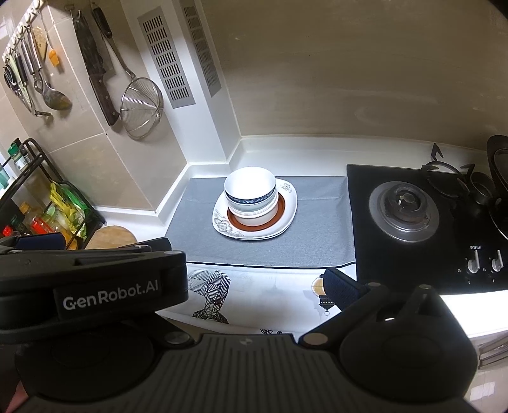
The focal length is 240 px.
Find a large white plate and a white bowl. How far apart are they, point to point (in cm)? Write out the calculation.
Large white plate: pixel (286, 190), depth ≈ 61.5 cm
White bowl: pixel (249, 188), depth ≈ 54.1 cm
Gap across the image ≈ 9.8 cm
Depth gap = 61.5 − 54.1 = 7.4 cm
Straight-line distance = √(gap across the image² + depth gap²) = √(9.8² + 7.4²) = 12.3 cm
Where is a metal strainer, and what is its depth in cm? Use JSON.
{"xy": [142, 106], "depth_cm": 48.7}
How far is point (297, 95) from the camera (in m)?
0.64
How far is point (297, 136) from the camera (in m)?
0.74
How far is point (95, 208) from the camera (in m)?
0.74
